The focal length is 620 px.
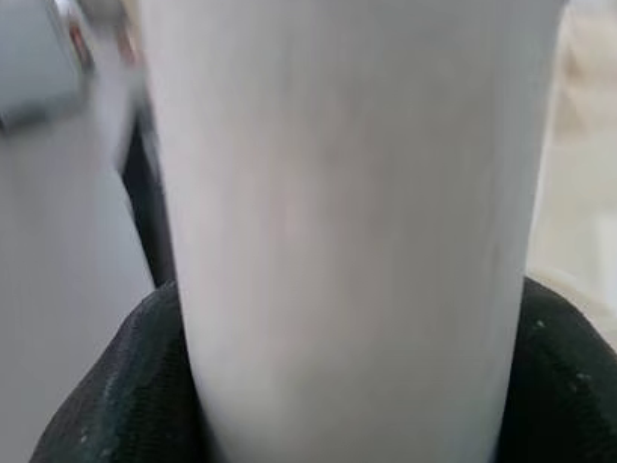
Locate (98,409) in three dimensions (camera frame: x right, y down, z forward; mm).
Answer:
(-21, 17, 60)

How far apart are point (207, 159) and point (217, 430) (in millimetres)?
30

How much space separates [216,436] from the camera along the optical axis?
0.068 meters

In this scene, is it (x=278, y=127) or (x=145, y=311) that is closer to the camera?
(x=278, y=127)

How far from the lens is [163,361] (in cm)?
6.6

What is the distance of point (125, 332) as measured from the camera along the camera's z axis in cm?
7.2

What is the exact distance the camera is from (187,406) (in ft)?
0.215

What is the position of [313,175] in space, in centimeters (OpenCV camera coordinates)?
(0.0, -0.5, 5.3)

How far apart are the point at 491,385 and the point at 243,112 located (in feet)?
0.123

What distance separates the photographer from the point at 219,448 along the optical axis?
0.068 metres

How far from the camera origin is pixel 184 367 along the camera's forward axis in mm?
67

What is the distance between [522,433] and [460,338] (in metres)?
0.016

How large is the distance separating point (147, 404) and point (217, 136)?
28 millimetres

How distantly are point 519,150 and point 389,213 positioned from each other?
1.4 centimetres

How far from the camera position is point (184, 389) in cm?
6.6

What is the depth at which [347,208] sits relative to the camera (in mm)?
53

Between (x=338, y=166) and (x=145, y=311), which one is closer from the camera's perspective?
(x=338, y=166)

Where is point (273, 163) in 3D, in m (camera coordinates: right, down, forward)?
(-0.003, -0.006, 0.053)

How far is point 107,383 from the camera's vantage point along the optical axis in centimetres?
6.3
